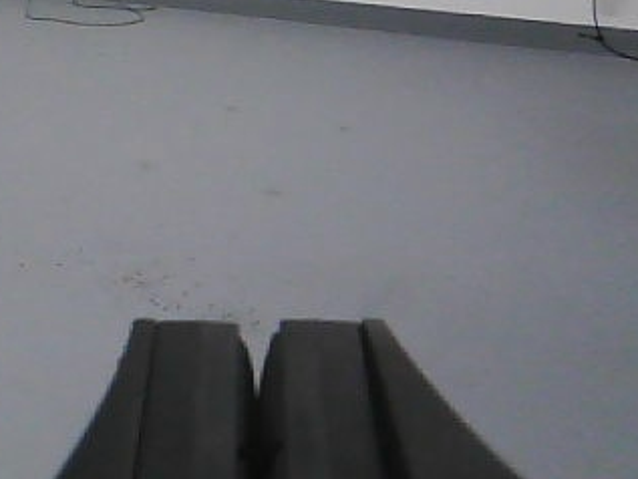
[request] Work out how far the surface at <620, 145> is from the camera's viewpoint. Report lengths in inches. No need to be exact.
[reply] 105 inches.
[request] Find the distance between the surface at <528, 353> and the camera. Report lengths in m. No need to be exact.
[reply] 1.79 meters.
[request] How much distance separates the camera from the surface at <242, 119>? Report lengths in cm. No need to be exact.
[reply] 275 centimeters.
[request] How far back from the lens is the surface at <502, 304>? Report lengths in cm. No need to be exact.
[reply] 193 centimeters.
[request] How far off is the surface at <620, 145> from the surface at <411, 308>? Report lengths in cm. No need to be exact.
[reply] 105 centimeters.
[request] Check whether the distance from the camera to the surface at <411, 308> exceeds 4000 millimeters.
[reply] No.
